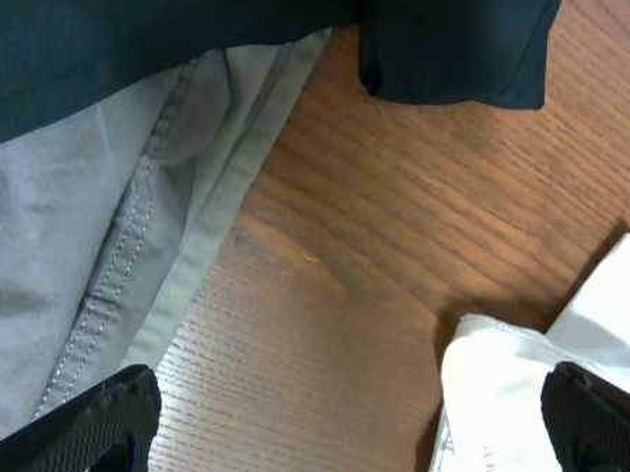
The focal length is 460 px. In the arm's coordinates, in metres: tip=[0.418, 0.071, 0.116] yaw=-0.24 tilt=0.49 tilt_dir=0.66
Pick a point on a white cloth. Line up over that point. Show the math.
White cloth: at (629, 326)
Where the gripper would land: (266, 277)
Gap right in the image ≈ 0.208 m
Gap up in the image ≈ -0.038 m
Image right, in the arm's axes = (cos(yaw), sin(yaw)) = (cos(-0.24), sin(-0.24)) = (0.971, -0.238)
Image up, in the arm's axes = (-sin(yaw), cos(yaw)) = (0.238, 0.971)
Move = gap right · image right + gap up · image up = 0.208 · (0.971, -0.238) + (-0.038) · (0.238, 0.971) = (0.193, -0.086) m
New position = tip + move = (0.418, 0.071) + (0.193, -0.086) = (0.611, -0.015) m
Length of the move = √(0.193² + (-0.086)²) = 0.211 m
Lined up before the move (within 0.02 m)? 0.211 ≥ 0.02, so no
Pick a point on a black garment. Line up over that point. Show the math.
Black garment: at (26, 40)
Where the gripper would land: (266, 277)
Gap right in the image ≈ -0.079 m
Gap up in the image ≈ 0.086 m
Image right, in the arm's axes = (cos(yaw), sin(yaw)) = (cos(-0.24), sin(-0.24)) = (0.971, -0.238)
Image up, in the arm's axes = (-sin(yaw), cos(yaw)) = (0.238, 0.971)
Move = gap right · image right + gap up · image up = -0.079 · (0.971, -0.238) + 0.086 · (0.238, 0.971) = (-0.056, 0.102) m
New position = tip + move = (0.418, 0.071) + (-0.056, 0.102) = (0.362, 0.173) m
Length of the move = √((-0.056)² + 0.102²) = 0.116 m
Lined up before the move (within 0.02 m)? 0.116 ≥ 0.02, so no
